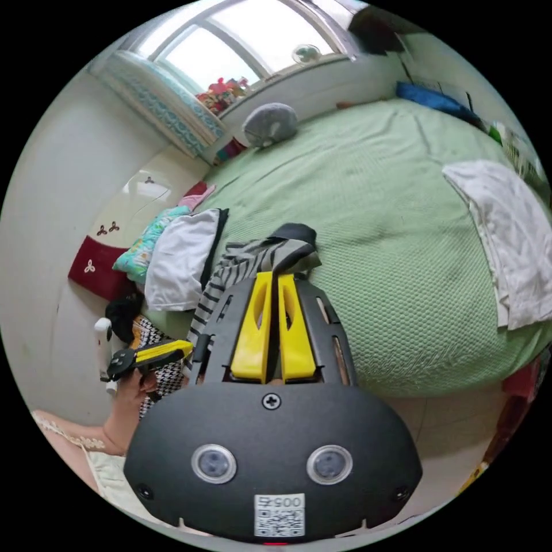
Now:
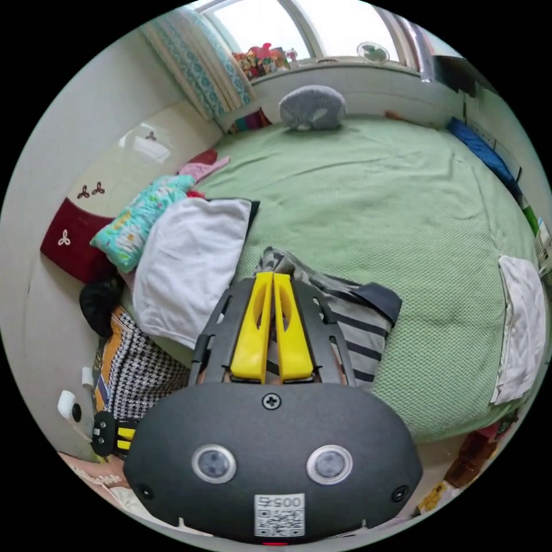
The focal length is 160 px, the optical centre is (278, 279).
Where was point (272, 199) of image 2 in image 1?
[238, 204]
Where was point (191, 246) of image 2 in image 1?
[180, 245]
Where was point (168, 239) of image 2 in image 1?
[165, 244]
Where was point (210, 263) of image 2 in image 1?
[191, 252]
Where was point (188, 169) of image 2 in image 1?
[184, 201]
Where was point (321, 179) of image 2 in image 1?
[271, 178]
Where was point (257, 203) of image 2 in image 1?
[226, 210]
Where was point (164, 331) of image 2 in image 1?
[164, 306]
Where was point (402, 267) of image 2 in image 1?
[322, 212]
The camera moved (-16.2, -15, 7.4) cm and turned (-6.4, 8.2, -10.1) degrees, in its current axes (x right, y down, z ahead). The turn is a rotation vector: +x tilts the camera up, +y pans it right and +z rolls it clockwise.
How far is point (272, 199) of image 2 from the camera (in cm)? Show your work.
Same point in image 1: (238, 204)
Lens distortion: too large to triangulate
Depth by eye: about 46.5 cm
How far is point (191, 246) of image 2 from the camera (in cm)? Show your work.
Same point in image 1: (180, 245)
Lens distortion: too large to triangulate
Depth by eye: about 33.1 cm
